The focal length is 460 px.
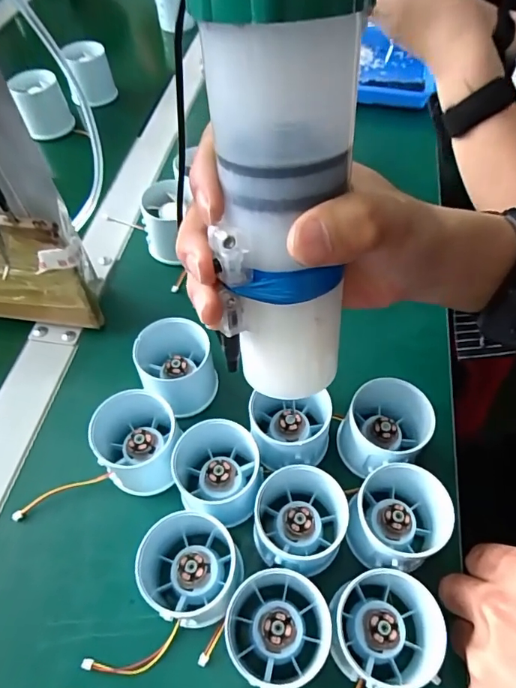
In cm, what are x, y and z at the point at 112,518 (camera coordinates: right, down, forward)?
(-9.7, 11.7, 31.0)

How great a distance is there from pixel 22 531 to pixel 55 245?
0.188 metres

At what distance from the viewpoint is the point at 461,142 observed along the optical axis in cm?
41.3

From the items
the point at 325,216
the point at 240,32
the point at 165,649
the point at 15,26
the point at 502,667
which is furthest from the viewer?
the point at 15,26

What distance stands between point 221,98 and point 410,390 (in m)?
0.204

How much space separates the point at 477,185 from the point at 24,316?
42.4cm

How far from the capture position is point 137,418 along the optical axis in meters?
0.322

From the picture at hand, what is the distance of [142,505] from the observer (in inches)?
12.19

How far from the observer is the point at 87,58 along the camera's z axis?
581 millimetres

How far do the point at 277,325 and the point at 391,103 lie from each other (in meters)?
0.475

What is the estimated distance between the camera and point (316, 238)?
16.7 cm

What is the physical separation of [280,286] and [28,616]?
0.804 ft

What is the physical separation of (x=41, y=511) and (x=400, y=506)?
0.762 feet

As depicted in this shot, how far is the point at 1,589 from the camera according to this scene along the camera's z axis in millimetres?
279

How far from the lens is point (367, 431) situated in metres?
0.307

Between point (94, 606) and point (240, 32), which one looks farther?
point (94, 606)

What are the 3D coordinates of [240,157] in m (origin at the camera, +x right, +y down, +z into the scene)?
(-0.006, -0.067, 0.167)

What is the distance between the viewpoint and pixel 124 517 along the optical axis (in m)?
0.309

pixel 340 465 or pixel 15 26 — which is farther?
pixel 15 26

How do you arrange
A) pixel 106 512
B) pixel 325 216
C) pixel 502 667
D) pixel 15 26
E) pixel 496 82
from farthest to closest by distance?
pixel 15 26 → pixel 496 82 → pixel 106 512 → pixel 502 667 → pixel 325 216

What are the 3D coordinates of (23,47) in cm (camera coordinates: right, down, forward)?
(-48.2, -61.0, 97.2)

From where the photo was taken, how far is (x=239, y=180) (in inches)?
6.80

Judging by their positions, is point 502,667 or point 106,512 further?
point 106,512
